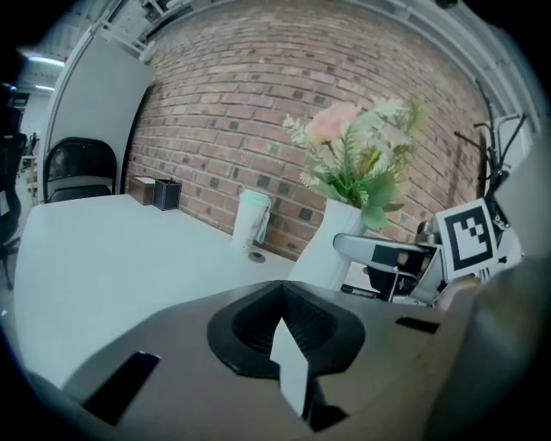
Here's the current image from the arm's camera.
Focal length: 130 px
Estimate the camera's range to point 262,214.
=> about 37.6 cm
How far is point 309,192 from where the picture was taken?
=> about 42.0 cm
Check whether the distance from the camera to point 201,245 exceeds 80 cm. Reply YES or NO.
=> NO
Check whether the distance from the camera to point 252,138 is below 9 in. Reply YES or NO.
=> NO
